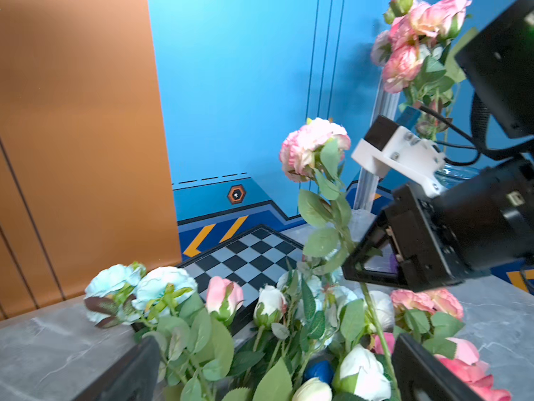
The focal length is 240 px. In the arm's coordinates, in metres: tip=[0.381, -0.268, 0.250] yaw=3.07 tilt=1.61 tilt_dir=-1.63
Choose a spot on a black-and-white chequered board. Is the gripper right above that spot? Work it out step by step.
Black-and-white chequered board: pixel (253, 257)
Going straight down, the gripper lands: below the image
Gap right in the image: about -0.035 m
Gap up in the image: about 0.328 m
Image right, in the arm's axes = (cos(yaw), sin(yaw)) = (cos(3.07), sin(3.07)) = (-0.997, 0.072)
Image up, in the arm's axes = (-sin(yaw), cos(yaw)) = (-0.072, -0.997)
Move = gap right * image right + gap up * image up = -0.035 * (-0.997, 0.072) + 0.328 * (-0.072, -0.997) = (0.011, -0.330) m
Target = tip + move = (0.381, -0.268) + (0.011, -0.330) = (0.392, -0.598) m
Distance to move = sqrt(0.011^2 + (-0.330)^2) = 0.330 m
Lined up (within 0.02 m)? 0.330 >= 0.02, so no
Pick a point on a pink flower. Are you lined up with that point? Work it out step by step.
Pink flower: pixel (448, 305)
Going straight down, the gripper lands: below the image
Gap right in the image: about 0.276 m
Gap up in the image: about 0.215 m
Image right, in the arm's axes = (cos(yaw), sin(yaw)) = (cos(3.07), sin(3.07)) = (-0.997, 0.072)
Image up, in the arm's axes = (-sin(yaw), cos(yaw)) = (-0.072, -0.997)
Move = gap right * image right + gap up * image up = 0.276 * (-0.997, 0.072) + 0.215 * (-0.072, -0.997) = (-0.291, -0.194) m
Target = tip + move = (0.381, -0.268) + (-0.291, -0.194) = (0.090, -0.462) m
Distance to move = sqrt((-0.291)^2 + (-0.194)^2) = 0.350 m
Lined up (within 0.02 m)? 0.350 >= 0.02, so no
